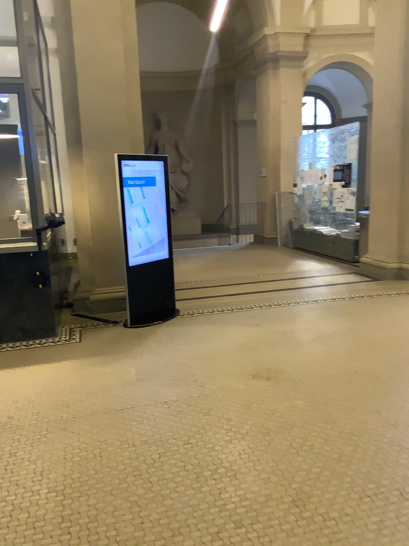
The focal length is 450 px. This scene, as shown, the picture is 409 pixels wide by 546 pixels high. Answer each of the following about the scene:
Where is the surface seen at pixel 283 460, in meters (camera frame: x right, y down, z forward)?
(0.43, 1.05, 2.44)

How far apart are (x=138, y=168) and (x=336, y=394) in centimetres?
303

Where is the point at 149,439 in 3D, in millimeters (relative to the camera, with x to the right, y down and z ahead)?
(-326, 1029, 2693)

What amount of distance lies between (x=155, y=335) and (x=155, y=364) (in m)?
0.76

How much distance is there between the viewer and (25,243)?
14.4 feet

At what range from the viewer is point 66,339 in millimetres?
4477

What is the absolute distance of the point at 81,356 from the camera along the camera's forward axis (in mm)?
4047

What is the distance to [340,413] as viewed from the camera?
2.89 meters

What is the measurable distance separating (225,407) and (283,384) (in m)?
0.54

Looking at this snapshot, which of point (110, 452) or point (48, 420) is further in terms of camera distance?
point (48, 420)

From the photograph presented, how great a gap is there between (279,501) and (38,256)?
3.33m

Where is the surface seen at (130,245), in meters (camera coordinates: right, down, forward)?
(-0.78, -0.23, 4.76)

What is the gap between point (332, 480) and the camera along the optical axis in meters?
2.27

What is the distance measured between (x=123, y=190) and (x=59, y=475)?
2.91 m

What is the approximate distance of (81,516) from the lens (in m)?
2.09

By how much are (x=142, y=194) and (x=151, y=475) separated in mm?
3184

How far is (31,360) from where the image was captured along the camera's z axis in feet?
13.0

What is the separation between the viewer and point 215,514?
2.07 m

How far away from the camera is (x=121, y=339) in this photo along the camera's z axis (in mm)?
4453
